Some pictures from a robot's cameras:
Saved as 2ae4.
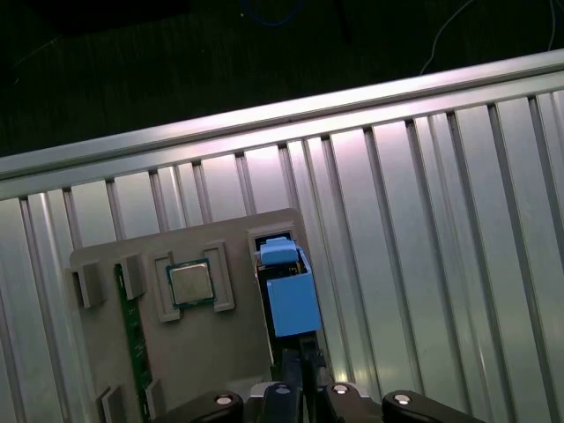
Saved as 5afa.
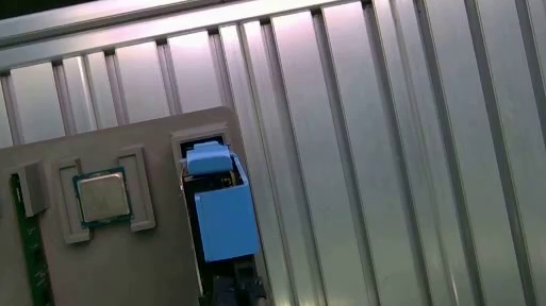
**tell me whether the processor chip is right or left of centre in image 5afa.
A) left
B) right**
A)

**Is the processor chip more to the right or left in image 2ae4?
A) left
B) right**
A)

